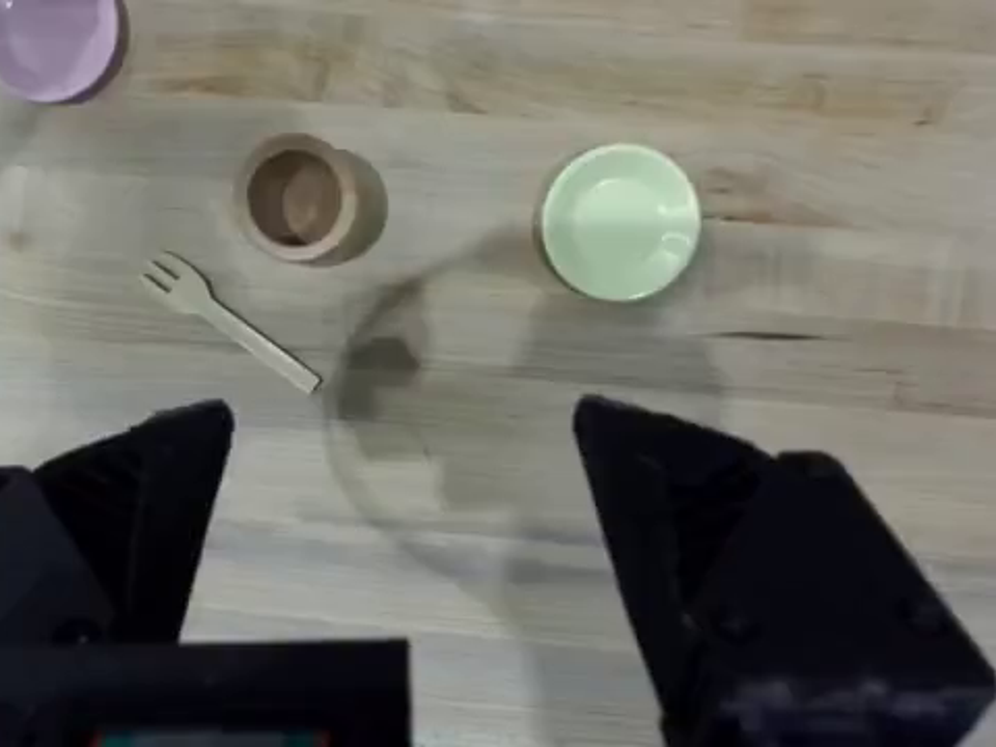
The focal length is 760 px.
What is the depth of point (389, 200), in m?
0.41
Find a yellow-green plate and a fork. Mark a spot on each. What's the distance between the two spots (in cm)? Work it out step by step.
Yellow-green plate: at (619, 218), depth ≈ 39.3 cm
Fork: at (233, 330), depth ≈ 41.2 cm
Gap in the image plane ≈ 21.2 cm
Depth gap = 41.2 − 39.3 = 1.9 cm
Straight-line distance = √(gap in the image plane² + depth gap²) = √(21.2² + 1.9²) = 21.3 cm
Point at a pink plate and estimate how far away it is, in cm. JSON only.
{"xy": [46, 42], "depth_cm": 40.0}
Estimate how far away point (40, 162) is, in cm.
41.3
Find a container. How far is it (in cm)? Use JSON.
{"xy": [301, 198], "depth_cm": 39.4}
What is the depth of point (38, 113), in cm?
41.1
